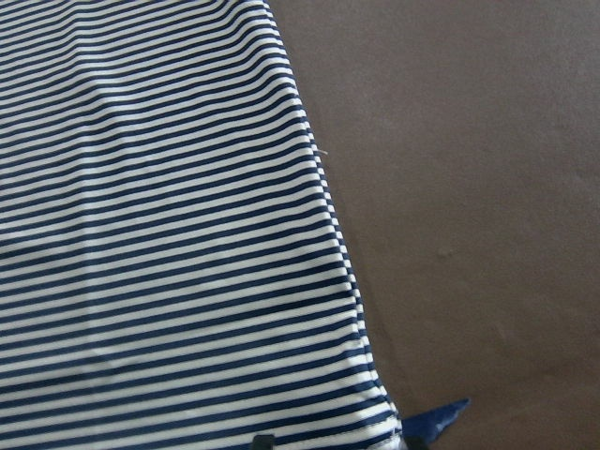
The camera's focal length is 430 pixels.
From the camera, how far is the spot at pixel [360, 37] in mm? Reply in plain English.
The camera is 219 mm from the spot at pixel [360, 37].
How far off is the spot at pixel [189, 44] from whoever took this picture in mm? Reply in plain English.
The camera is 232 mm from the spot at pixel [189, 44].
Would you say the spot at pixel [394, 288] sits under 410 mm away from the camera?
Yes
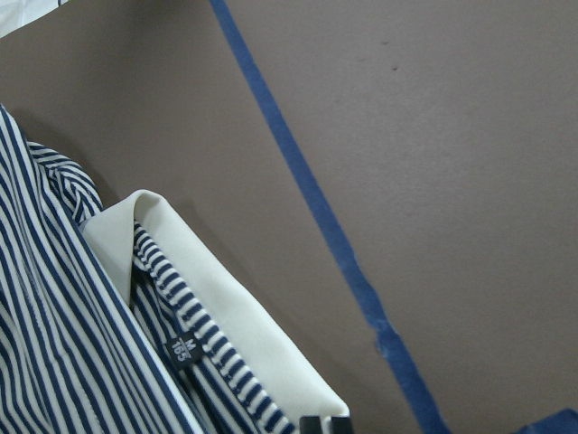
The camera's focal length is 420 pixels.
From the camera, how far is the spot at pixel [54, 36] in mm? Reply in plain English.
The camera is 339 mm from the spot at pixel [54, 36].
How far off is the spot at pixel [371, 316] from whoever took this picture in mm? Reply in plain English.
The camera is 191 mm from the spot at pixel [371, 316].
Would you say the spot at pixel [64, 334] sits under 300 mm away from the camera?
Yes
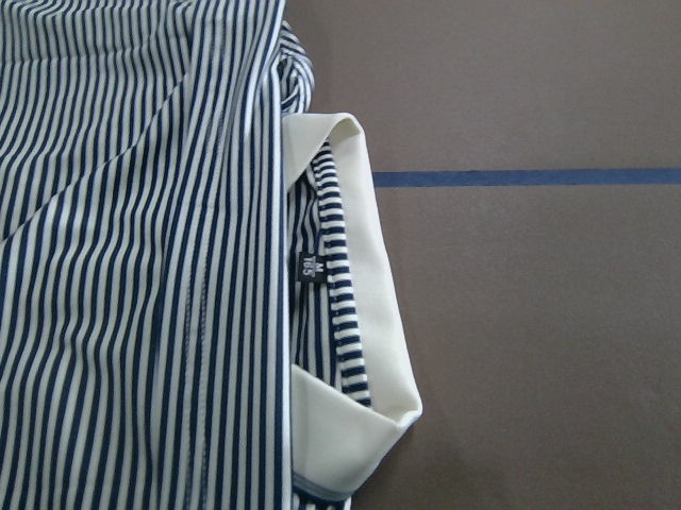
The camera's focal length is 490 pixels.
From the camera, how far is the spot at pixel [594, 316] in mm? Reply in plain English.
The camera is 229 mm from the spot at pixel [594, 316].
How far off is the spot at pixel [320, 191] from whoever took this picture in mm? Reply in plain English.
The camera is 233 mm from the spot at pixel [320, 191].
Would you say the spot at pixel [664, 343] sits under 400 mm away from the camera?
Yes
